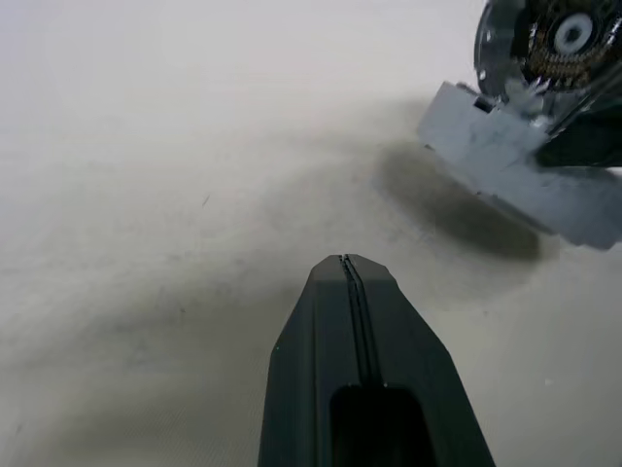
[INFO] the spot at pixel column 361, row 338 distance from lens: 6.4cm
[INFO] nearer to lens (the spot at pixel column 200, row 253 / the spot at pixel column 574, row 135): the spot at pixel column 574, row 135
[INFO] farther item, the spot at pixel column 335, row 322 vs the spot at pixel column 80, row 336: the spot at pixel column 80, row 336
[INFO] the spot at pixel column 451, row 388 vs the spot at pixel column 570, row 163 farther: the spot at pixel column 570, row 163
